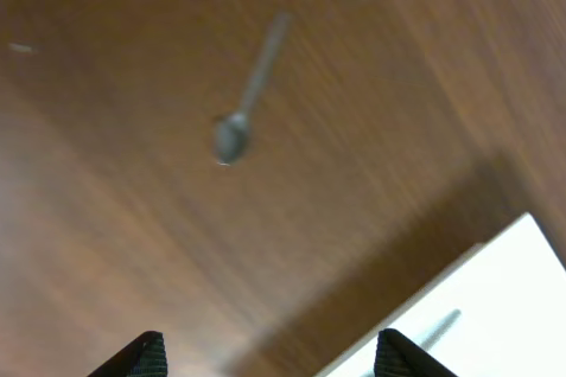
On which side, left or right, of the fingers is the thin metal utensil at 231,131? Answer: left
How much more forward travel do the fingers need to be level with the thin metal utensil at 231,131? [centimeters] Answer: 24.6 centimeters
